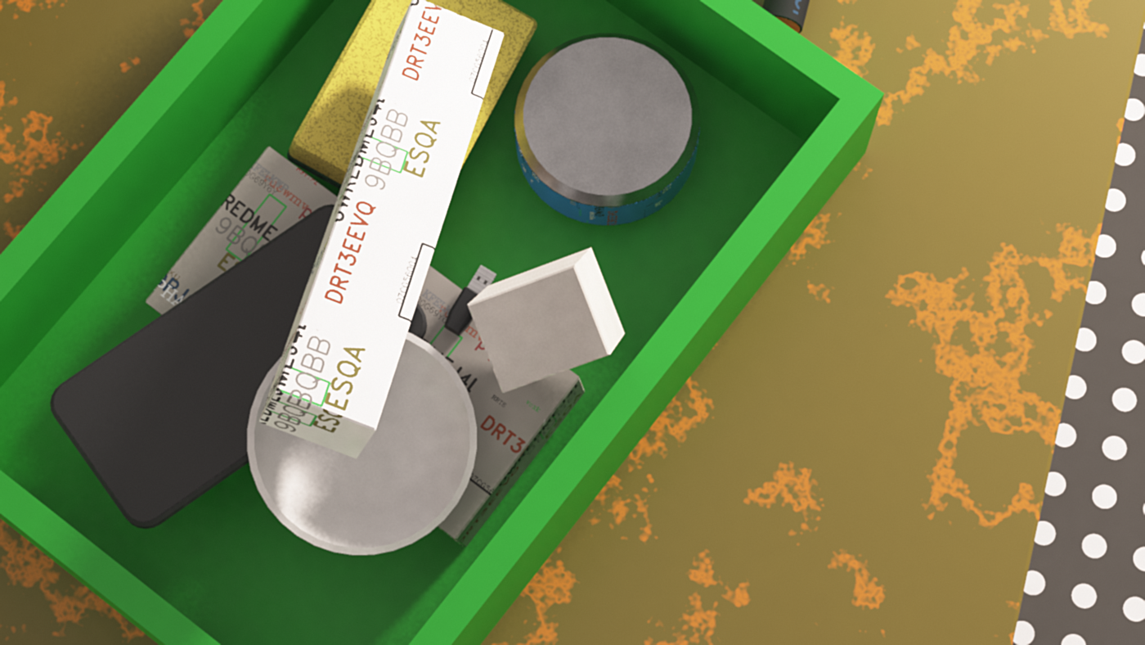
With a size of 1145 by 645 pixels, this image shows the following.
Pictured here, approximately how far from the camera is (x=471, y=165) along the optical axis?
1.162 meters

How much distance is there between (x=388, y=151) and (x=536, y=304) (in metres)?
0.093

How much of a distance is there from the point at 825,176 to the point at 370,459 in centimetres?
23.7

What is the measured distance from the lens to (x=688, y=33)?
115.0 centimetres

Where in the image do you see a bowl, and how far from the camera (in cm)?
(387, 473), 107.7 cm

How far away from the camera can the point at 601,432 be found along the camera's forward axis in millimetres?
1052

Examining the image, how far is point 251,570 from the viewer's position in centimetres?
110.8

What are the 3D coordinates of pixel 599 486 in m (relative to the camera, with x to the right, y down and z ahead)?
(0.012, 0.073, 1.110)

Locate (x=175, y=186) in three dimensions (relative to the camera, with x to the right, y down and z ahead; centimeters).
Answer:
(-18.6, -6.4, 116.0)

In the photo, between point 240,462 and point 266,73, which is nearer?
point 240,462

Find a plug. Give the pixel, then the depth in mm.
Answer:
(460, 308), 1082 mm

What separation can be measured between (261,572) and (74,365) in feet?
0.429

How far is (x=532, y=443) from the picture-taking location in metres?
1.086

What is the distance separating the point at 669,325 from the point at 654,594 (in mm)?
128

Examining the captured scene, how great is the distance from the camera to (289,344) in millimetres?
1015

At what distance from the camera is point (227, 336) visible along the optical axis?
42.61 inches

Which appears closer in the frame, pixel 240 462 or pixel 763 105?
pixel 240 462

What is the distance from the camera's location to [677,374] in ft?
3.595
